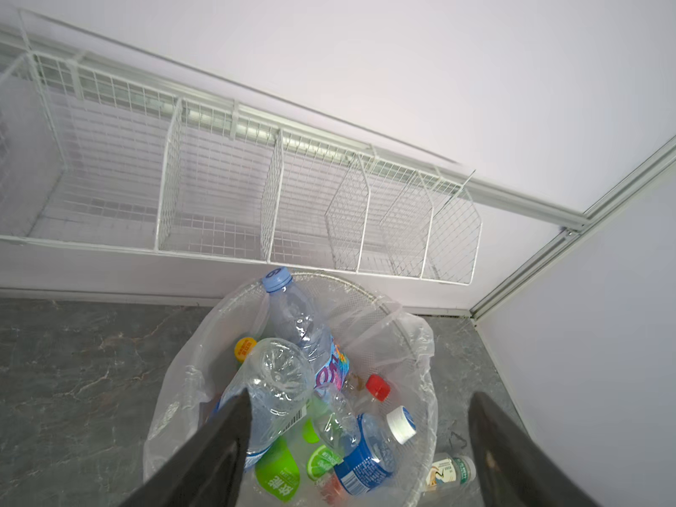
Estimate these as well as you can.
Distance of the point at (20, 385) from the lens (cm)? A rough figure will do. Around 43 cm.
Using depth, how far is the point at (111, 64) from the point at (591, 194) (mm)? Around 873 mm.
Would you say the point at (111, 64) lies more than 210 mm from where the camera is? Yes.
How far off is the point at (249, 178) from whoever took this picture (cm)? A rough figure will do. Around 45 cm.
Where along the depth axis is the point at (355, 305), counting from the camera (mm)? Around 404 mm.
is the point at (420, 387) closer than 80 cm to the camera Yes.
